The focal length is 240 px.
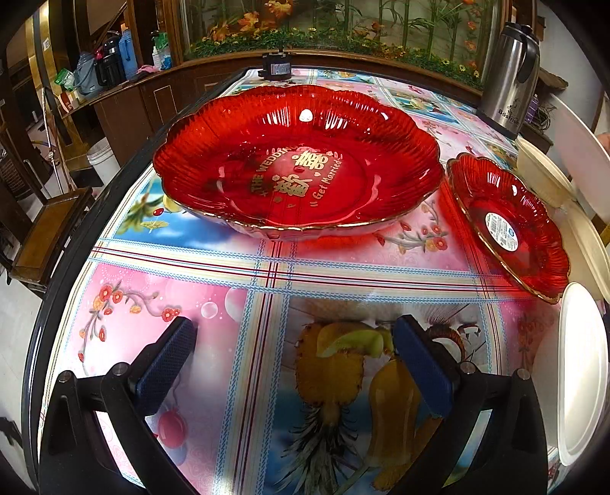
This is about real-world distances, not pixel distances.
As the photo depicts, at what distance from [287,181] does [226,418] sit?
161 millimetres

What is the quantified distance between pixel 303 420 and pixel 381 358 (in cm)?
4.8

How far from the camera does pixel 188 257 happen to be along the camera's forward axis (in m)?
0.138

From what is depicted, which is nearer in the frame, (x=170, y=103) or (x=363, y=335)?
(x=363, y=335)

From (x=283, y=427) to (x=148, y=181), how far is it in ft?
0.725

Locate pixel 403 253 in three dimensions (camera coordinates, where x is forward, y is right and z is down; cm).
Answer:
(13.9, 7.0, 0.2)

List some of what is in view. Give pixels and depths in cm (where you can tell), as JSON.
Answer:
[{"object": "large red scalloped plate", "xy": [297, 163], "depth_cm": 19.1}, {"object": "smaller red plate", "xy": [511, 228]}, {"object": "wooden chair", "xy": [45, 236]}, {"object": "steel thermos", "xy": [507, 79]}]

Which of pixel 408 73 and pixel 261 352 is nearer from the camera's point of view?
pixel 261 352

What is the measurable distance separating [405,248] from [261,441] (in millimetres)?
138

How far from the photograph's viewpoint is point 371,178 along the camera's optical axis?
0.180m

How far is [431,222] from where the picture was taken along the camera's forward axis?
155mm

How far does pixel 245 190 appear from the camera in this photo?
0.170 metres

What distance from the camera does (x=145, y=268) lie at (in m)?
0.132

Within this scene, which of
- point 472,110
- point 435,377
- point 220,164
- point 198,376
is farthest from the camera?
point 472,110

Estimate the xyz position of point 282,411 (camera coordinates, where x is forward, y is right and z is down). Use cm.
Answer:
(8.8, -0.5, 7.3)

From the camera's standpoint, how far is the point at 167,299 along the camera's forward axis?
0.395 ft

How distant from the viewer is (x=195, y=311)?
0.117 m

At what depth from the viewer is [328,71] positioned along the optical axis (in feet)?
1.371
